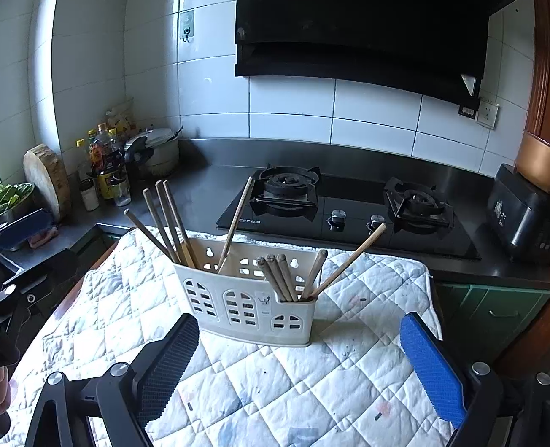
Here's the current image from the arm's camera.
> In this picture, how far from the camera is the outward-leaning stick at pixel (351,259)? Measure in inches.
11.0 inches
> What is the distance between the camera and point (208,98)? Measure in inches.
39.1 inches
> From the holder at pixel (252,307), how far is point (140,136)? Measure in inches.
35.8 inches
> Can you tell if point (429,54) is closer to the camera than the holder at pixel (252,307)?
no
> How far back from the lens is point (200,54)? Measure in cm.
89.1 centimetres
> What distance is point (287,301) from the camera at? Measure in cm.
31.2 centimetres
